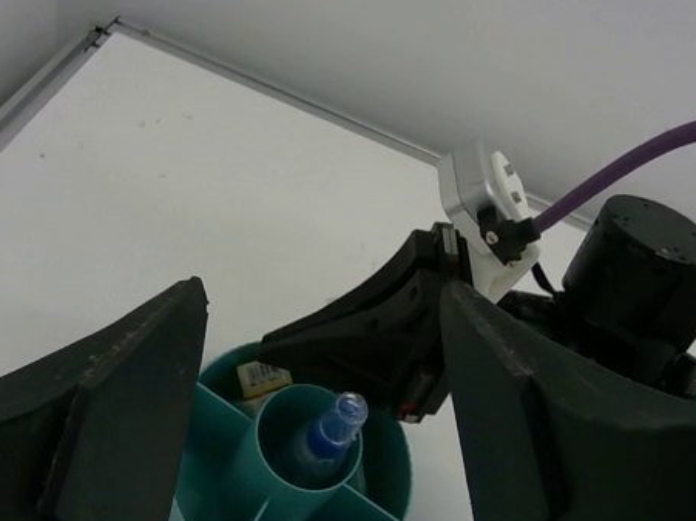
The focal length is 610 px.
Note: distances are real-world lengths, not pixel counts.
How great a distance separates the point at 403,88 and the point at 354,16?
0.12m

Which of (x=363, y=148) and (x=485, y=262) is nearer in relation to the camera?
(x=485, y=262)

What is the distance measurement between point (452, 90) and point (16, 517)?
0.76 m

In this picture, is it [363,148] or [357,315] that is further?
[363,148]

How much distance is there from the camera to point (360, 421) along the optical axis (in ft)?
1.03

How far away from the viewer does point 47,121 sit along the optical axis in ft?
1.82

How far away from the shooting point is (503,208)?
26.2cm

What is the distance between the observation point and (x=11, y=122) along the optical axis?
578mm

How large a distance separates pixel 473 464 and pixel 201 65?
0.71m

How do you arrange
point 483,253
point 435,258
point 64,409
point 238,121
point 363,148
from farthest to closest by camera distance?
point 363,148 > point 238,121 > point 435,258 > point 483,253 > point 64,409

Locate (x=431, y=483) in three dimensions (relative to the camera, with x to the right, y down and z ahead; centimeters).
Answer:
(6.4, 17.2, 47.9)

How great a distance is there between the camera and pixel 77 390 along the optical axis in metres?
0.08

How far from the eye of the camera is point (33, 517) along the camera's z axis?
72 mm

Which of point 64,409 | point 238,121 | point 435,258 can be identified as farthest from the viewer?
point 238,121

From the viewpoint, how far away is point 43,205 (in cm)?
50.1

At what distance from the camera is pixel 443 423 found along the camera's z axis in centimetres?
51.8

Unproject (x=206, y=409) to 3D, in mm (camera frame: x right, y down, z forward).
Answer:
(-85, 88, 367)

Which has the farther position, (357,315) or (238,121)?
(238,121)

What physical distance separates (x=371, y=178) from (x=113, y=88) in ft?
0.95

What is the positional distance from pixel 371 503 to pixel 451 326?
0.25 m

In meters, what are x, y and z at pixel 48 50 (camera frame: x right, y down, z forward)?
(-0.396, -0.278, 0.776)

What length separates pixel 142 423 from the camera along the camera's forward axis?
4.24 inches

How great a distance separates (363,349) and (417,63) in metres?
0.52
